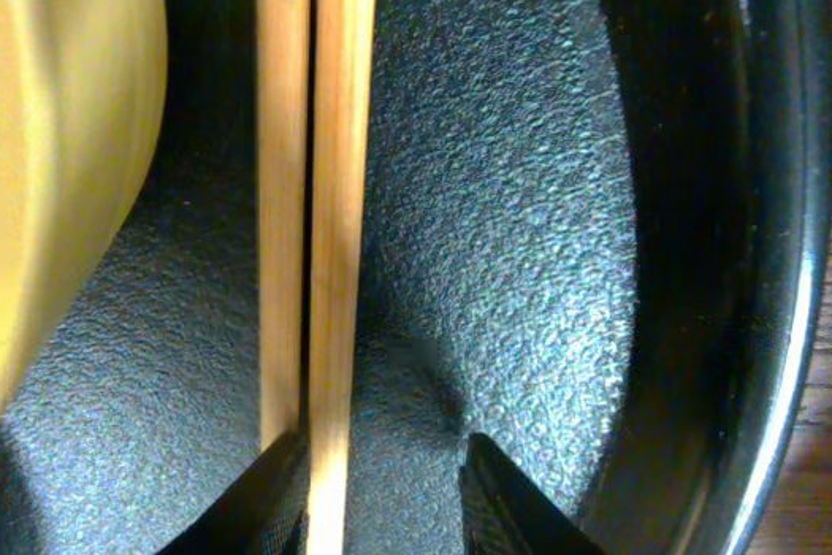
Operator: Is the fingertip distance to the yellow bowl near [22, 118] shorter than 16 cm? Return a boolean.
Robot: true
